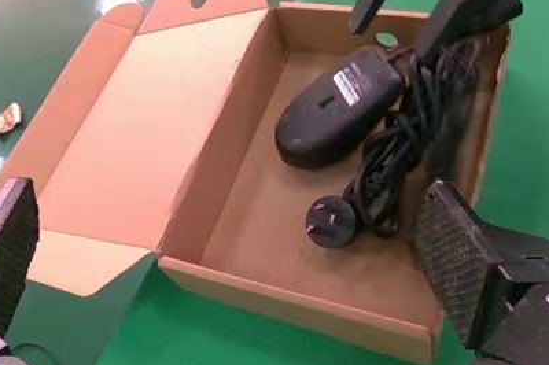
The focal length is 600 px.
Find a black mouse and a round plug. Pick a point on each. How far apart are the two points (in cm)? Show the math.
Black mouse: at (335, 104), depth ~ 41.9 cm
Round plug: at (332, 221), depth ~ 40.0 cm
Gap in the image plane ~ 8.0 cm
Depth gap = 41.9 - 40.0 = 1.9 cm
Distance = sqrt(gap in the image plane**2 + depth gap**2) = sqrt(8.0**2 + 1.9**2) = 8.2 cm
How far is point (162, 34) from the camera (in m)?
0.566
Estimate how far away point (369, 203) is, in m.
0.402
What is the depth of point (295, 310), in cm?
36.7
